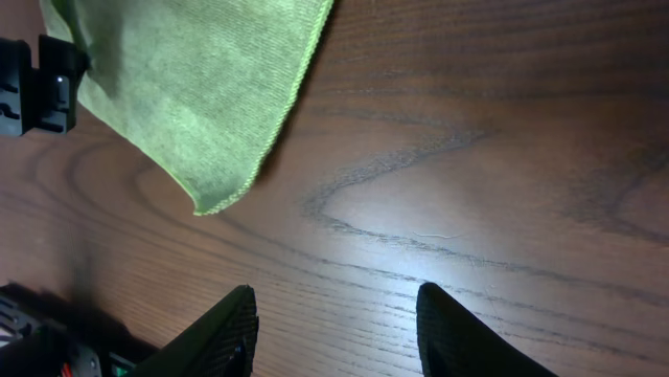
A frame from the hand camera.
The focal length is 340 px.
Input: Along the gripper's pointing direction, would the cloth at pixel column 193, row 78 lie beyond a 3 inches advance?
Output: yes
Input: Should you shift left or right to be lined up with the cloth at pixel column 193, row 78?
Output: Left, that's it.
